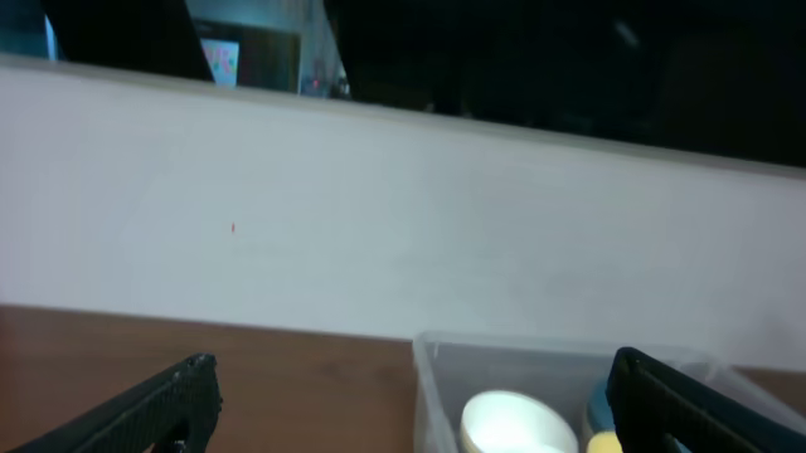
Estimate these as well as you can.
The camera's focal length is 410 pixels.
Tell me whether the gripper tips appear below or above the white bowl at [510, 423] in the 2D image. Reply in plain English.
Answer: In the 2D image, the gripper tips are above the white bowl at [510, 423].
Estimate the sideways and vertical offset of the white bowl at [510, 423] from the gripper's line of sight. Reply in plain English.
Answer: Go 0.118 metres to the right and 0.326 metres down.
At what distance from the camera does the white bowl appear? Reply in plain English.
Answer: Depth: 0.456 metres.
